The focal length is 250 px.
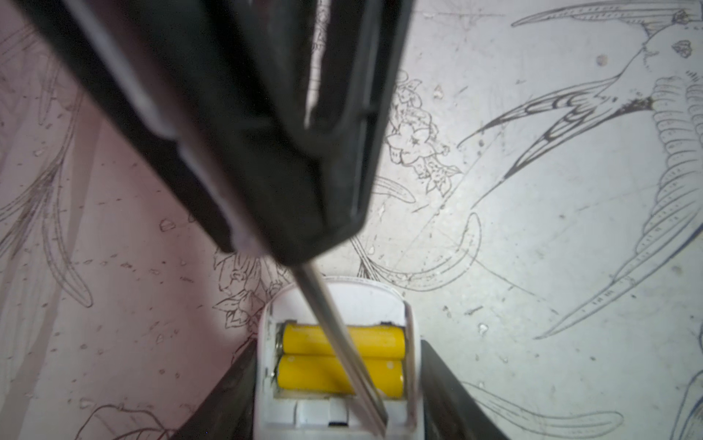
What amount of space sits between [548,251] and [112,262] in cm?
18.3

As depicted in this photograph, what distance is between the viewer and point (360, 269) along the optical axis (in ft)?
0.337

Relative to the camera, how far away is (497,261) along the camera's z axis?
0.334 ft

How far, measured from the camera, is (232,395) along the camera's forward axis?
0.218ft

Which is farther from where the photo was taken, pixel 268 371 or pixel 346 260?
pixel 346 260

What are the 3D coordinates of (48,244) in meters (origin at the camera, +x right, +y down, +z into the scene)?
(-0.125, 0.012, 0.107)

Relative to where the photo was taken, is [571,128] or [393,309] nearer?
[393,309]

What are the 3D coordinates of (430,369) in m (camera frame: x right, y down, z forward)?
(0.028, 0.044, 0.075)

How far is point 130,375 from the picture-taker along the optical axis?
0.323 ft

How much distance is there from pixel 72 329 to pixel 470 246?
168mm

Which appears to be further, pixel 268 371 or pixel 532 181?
pixel 532 181

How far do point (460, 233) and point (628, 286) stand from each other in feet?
0.225

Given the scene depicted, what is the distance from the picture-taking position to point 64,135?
11.4 centimetres

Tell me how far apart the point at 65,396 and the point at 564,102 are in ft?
0.787

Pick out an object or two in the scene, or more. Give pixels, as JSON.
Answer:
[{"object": "white remote", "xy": [338, 293]}]

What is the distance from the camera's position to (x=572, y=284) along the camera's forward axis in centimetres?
10.0

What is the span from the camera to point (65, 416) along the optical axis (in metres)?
0.097

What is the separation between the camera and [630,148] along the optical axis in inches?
4.22
